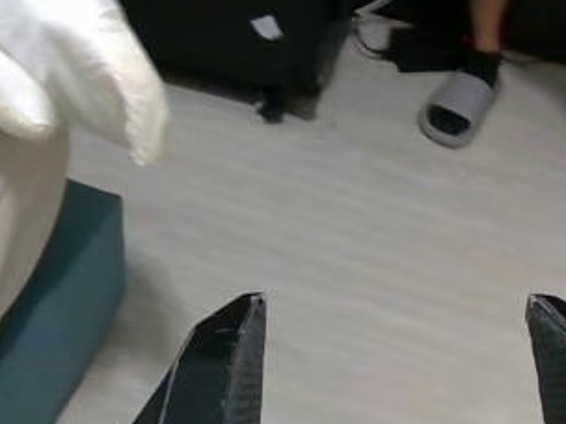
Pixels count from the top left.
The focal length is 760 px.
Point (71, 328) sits 0.876 metres from the camera.
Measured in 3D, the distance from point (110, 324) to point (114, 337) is 0.039 metres.
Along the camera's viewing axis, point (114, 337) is 1.030 metres out.
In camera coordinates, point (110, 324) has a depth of 0.998 metres.
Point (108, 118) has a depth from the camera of 0.592 metres.
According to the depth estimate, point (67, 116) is 0.593 metres from the camera.
